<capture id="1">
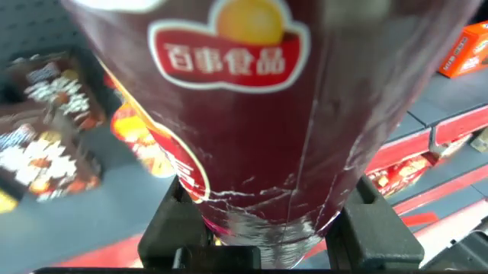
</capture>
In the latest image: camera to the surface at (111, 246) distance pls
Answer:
319 mm.
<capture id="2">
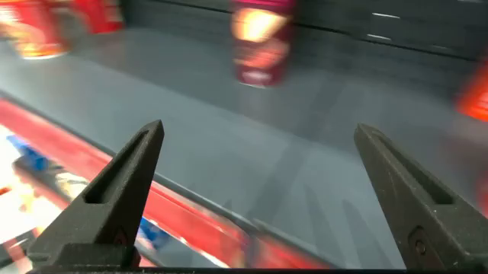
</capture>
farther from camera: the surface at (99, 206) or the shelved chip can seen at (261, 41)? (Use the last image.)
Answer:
The shelved chip can seen at (261, 41).
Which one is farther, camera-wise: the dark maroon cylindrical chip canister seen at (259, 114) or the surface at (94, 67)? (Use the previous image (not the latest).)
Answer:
The surface at (94, 67).
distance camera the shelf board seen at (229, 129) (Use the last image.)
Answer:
309 mm.
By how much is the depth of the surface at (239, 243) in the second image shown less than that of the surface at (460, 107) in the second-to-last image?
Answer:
302 mm.
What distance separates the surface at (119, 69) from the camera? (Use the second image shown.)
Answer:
412 mm.
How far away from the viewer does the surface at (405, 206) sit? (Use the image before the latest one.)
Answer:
824 mm.
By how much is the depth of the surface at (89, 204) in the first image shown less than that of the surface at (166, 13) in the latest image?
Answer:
120 mm.
